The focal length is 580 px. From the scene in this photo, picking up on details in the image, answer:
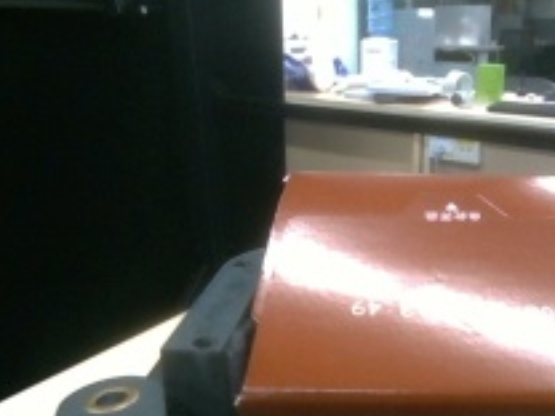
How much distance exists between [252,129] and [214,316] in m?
1.501

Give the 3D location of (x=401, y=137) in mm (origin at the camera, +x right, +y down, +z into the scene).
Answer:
(392, -223, 1810)

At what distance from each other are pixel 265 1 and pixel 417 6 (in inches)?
132.64

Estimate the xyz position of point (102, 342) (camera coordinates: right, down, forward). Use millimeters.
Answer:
(-429, 342, 1541)

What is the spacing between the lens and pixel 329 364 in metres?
0.066

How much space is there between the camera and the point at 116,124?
148.1cm

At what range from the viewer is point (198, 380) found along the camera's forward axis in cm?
7.1

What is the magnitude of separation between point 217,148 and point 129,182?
251 millimetres

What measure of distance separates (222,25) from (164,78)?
0.201 meters

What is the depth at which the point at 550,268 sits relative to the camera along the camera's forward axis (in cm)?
7.5

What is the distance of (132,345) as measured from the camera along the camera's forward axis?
725 mm

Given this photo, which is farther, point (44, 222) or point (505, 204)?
point (44, 222)

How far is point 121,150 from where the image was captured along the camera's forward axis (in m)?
1.501

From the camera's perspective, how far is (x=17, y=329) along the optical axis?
4.487ft

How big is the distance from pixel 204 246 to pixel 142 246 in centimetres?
18.9

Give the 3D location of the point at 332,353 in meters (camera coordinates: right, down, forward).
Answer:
(0.006, 0.017, 0.068)

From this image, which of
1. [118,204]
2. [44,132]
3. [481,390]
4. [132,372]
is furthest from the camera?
[118,204]

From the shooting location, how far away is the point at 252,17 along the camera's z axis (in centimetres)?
146.9

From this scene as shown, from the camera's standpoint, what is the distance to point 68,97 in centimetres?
138.4

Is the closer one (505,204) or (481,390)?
(481,390)

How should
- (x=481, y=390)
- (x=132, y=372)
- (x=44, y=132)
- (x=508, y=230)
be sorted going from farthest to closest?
(x=44, y=132) > (x=132, y=372) > (x=508, y=230) > (x=481, y=390)

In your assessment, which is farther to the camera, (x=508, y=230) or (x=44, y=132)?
(x=44, y=132)

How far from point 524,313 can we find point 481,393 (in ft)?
0.046
